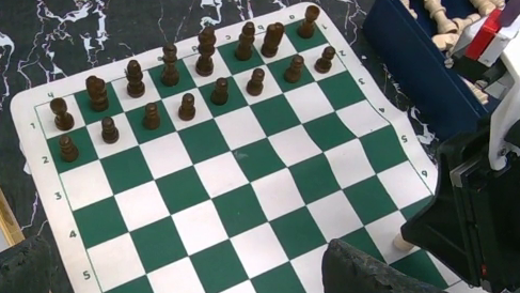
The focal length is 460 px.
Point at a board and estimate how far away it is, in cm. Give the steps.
Position in the image: (199, 210)
Edges: (71, 283), (426, 155)
Size in pixels = sqrt((426 - 71)**2 + (283 - 155)**2) = 377 px
Actual size ~ 33.2 cm
Distance = focal length * actual size / size in pixels = 460 * 33.2 / 377 = 40.5 cm
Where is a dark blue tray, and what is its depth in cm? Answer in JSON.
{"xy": [399, 34], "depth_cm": 43.2}
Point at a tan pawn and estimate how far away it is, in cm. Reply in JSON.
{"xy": [435, 8], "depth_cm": 47.8}
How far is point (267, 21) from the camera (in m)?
0.48
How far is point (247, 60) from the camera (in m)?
0.46
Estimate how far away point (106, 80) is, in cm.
43.8
